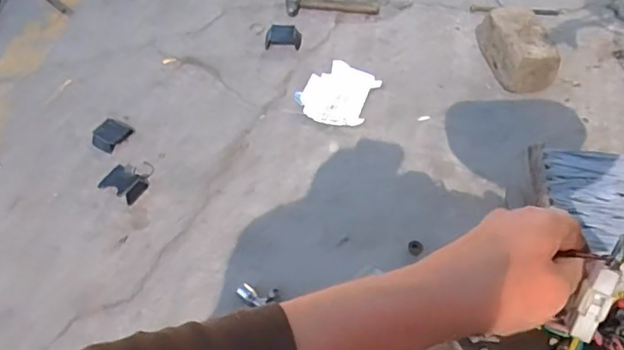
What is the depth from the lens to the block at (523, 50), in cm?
123.8
